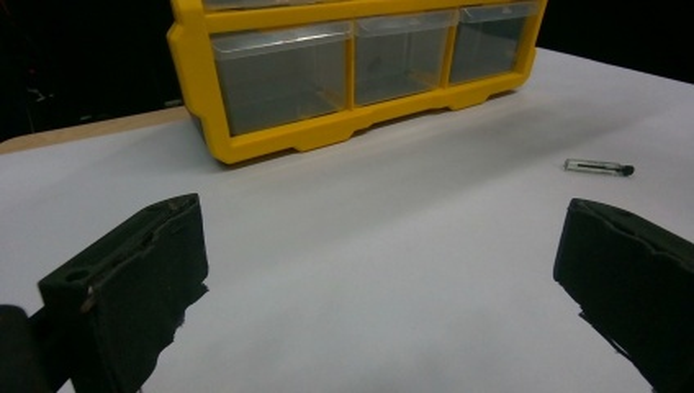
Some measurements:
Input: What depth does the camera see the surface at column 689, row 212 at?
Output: 26.1 centimetres or so.
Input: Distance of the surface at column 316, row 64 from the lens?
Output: I'd say 30.7 centimetres.
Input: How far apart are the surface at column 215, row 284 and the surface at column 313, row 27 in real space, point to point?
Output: About 20.7 centimetres apart.
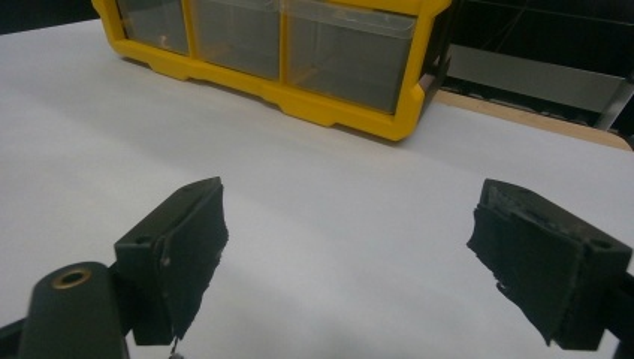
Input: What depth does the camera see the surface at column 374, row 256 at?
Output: 19.4 centimetres or so.
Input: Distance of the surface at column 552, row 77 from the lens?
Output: I'd say 136.1 centimetres.
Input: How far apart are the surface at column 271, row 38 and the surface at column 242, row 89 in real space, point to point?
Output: About 6.4 centimetres apart.
